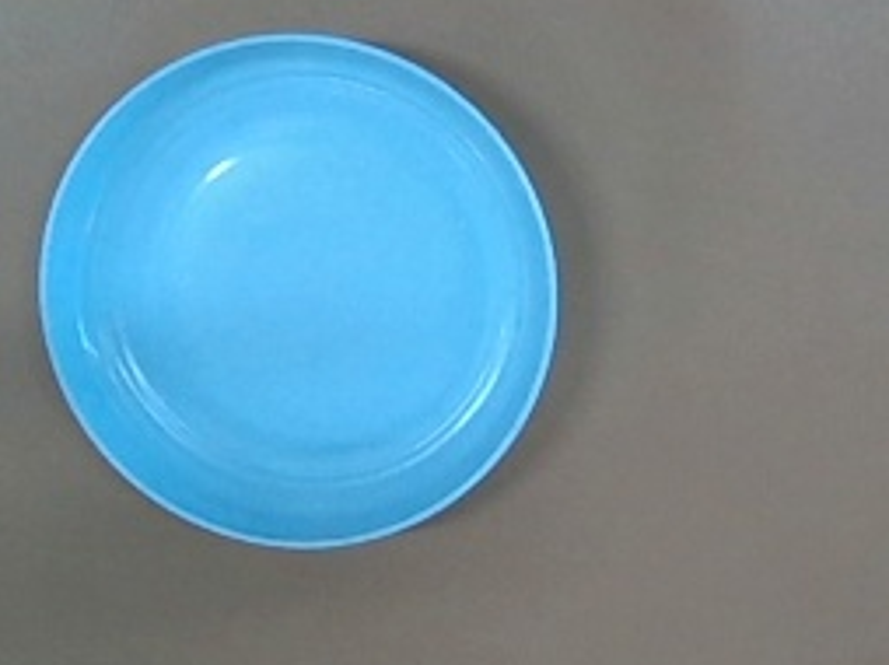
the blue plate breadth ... 19.7 cm.
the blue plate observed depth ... 53.3 cm.
